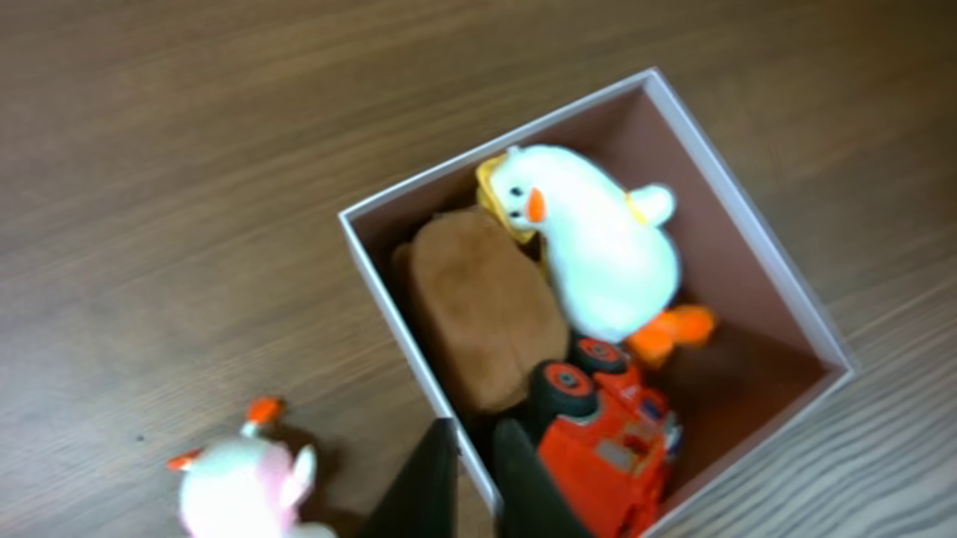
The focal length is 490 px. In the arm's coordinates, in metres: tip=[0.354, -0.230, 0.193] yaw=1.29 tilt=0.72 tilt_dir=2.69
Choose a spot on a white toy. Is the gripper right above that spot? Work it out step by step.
White toy: at (244, 490)
Going straight down, the gripper lands at: (427, 409)
Error right in the picture ~ -0.087 m
Error up in the picture ~ -0.038 m
Picture right, in the arm's axes = (cos(yaw), sin(yaw)) = (cos(1.29), sin(1.29)) = (0.277, 0.961)
Picture up, in the arm's axes = (-sin(yaw), cos(yaw)) = (-0.961, 0.277)
Move = error right * picture right + error up * picture up = -0.087 * (0.277, 0.961) + (-0.038) * (-0.961, 0.277) = (0.012, -0.094) m
Target = tip + move = (0.354, -0.230) + (0.012, -0.094) = (0.366, -0.324) m
Length of the move = sqrt(0.012**2 + (-0.094)**2) = 0.095 m
Lined up (within 0.02 m)? 0.095 >= 0.02, so no
